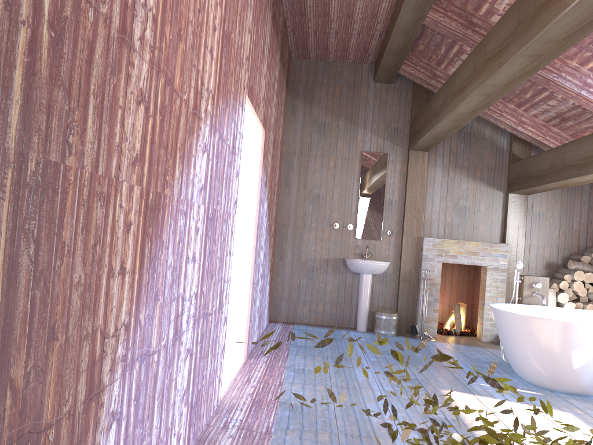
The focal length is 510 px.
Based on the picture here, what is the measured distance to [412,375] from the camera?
184 inches

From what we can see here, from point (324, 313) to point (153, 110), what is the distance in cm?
558

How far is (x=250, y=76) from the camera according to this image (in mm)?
3734

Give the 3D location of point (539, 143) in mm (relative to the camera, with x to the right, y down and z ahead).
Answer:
(3023, -984, 6390)

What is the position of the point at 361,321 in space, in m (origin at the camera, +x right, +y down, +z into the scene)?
(0.86, 1.30, 6.74)

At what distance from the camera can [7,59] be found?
3.04 ft

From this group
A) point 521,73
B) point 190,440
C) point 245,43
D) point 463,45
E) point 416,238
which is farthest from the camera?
point 416,238

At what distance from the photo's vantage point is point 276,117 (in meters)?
5.83

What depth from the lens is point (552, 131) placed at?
6290 mm

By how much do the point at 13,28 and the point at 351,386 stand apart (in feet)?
12.3

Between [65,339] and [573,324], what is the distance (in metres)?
4.18

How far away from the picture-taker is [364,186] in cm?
702

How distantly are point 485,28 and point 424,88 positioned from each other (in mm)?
2133

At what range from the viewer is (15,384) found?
1.04 metres

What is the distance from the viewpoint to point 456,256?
6.78m

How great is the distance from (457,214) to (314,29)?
3081 millimetres

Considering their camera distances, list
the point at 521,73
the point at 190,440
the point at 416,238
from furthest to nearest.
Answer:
the point at 416,238 → the point at 521,73 → the point at 190,440

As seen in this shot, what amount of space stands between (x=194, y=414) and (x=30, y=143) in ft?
6.91

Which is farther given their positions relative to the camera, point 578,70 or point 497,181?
point 497,181

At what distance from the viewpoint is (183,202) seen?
7.21 feet

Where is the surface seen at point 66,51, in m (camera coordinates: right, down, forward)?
(-0.51, -0.38, 1.13)

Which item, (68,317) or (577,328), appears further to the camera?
(577,328)

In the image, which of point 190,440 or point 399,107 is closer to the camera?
point 190,440
